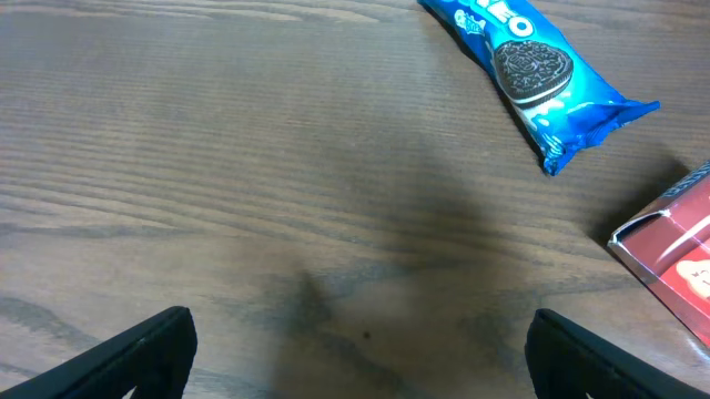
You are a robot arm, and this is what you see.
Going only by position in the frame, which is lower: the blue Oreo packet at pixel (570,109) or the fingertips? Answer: the fingertips
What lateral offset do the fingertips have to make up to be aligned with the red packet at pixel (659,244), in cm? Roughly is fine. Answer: right by 12 centimeters
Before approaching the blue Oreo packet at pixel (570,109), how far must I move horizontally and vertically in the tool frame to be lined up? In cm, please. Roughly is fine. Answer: right by 11 centimeters, then up by 3 centimeters
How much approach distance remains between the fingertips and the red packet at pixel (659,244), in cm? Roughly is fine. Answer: 5 centimeters
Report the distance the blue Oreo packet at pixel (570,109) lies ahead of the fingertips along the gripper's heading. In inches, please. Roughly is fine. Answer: 4 inches
